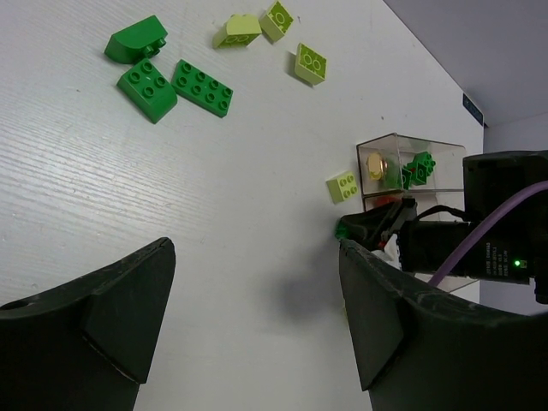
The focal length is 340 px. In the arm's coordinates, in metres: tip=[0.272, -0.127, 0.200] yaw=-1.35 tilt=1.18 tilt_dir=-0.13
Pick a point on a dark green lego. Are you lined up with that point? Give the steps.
Dark green lego: at (143, 85)
Where the gripper would land if lowered straight down: (126, 255)
Offset right in the picture ~ -0.003 m
Offset up in the picture ~ 0.149 m
Picture right, in the arm's axes = (cos(yaw), sin(yaw)) = (cos(-1.35), sin(-1.35)) = (0.219, -0.976)
Picture up, in the arm's axes = (-sin(yaw), cos(yaw)) = (0.976, 0.219)
Move = offset right * picture right + offset up * picture up = -0.003 * (0.219, -0.976) + 0.149 * (0.976, 0.219) = (0.145, 0.036) m
Target = tip + move = (0.272, -0.127) + (0.145, 0.036) = (0.417, -0.091) m
Distance to move = sqrt(0.145**2 + 0.036**2) = 0.149 m
Lined up (within 0.02 m)? 0.149 >= 0.02, so no
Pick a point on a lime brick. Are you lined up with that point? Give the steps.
Lime brick: at (276, 20)
Where the gripper would land if lowered straight down: (126, 255)
Offset right in the picture ~ 0.140 m
Offset up in the picture ~ 0.278 m
Picture right, in the arm's axes = (cos(yaw), sin(yaw)) = (cos(-1.35), sin(-1.35)) = (0.219, -0.976)
Picture up, in the arm's axes = (-sin(yaw), cos(yaw)) = (0.976, 0.219)
Move = offset right * picture right + offset up * picture up = 0.140 * (0.219, -0.976) + 0.278 * (0.976, 0.219) = (0.302, -0.076) m
Target = tip + move = (0.272, -0.127) + (0.302, -0.076) = (0.574, -0.203) m
Distance to move = sqrt(0.302**2 + (-0.076)**2) = 0.311 m
Lined up (within 0.02 m)? 0.311 >= 0.02, so no
